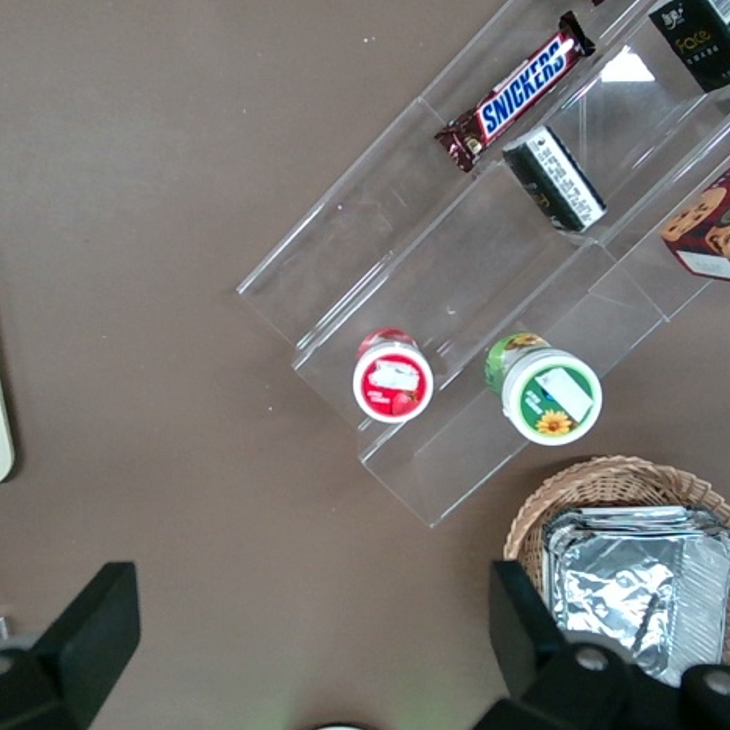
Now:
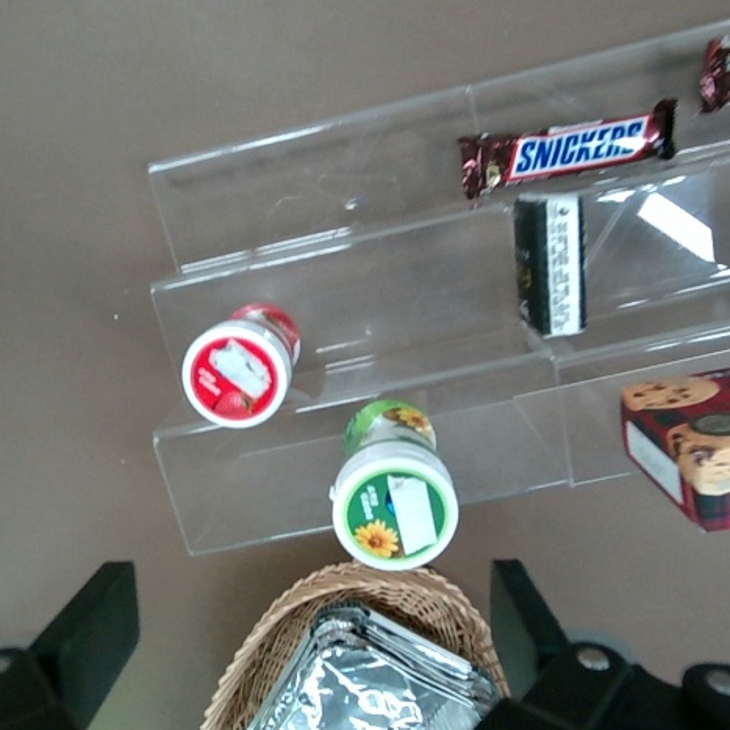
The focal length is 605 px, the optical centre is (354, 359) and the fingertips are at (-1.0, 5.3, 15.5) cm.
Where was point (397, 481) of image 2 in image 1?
[543, 378]
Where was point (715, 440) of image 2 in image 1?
out of view
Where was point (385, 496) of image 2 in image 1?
[541, 392]
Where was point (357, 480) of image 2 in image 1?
[517, 393]
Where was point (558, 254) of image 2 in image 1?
[555, 171]
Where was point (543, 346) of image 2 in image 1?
[584, 238]
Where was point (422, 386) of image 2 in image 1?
[516, 318]
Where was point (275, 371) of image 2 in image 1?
[417, 363]
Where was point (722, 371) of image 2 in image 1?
[723, 175]
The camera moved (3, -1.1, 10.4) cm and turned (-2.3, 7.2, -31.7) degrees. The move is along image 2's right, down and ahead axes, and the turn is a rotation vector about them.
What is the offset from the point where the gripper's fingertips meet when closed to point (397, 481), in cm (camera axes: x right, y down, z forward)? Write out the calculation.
Same point in image 1: (543, 378)
Lens distortion: small
Without the rotation = (543, 378) rotated by (2.3, -7.2, 31.7) degrees = (435, 428)
Parallax in y = 428 - 481 = -53 px
Pixels from centre = 428 - 359 = 69 px
Depth = (focal length * move down - pixels from centre * move ahead) / parallax = (605 * (-1.1) - 69 * 10.4) / (-53) = (-665.5 - 717.6) / (-53) = -1383.1 / (-53) = 26.1 cm
Right of the camera = (x - centre x) * depth / focal length = (397 - 354) * 26.1 / 605 = 1.9 cm
Down from the camera = (y - centre y) * depth / focal length = (481 - 359) * 26.1 / 605 = 5.3 cm
From the fingertips = (right, down, depth) - fingertips = (1.9, 5.3, 26.1) - (-1.0, 5.3, 15.5) = (2.9, 0.0, 10.6) cm
Between the fingers? no
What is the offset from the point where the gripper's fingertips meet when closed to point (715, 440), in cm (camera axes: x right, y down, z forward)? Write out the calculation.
Same point in image 1: out of view, so can't triangulate
Depth ≈ 25.4 cm
Right of the camera = (x - centre x) * depth / focal length = (715 - 354) * 25.4 / 605 = 15.2 cm
Down from the camera = (y - centre y) * depth / focal length = (440 - 359) * 25.4 / 605 = 3.4 cm
From the fingertips = (right, down, depth) - fingertips = (15.2, 3.4, 25.4) - (-1.0, 5.3, 15.5) = (16.2, -1.9, 9.9) cm
Between the fingers? no
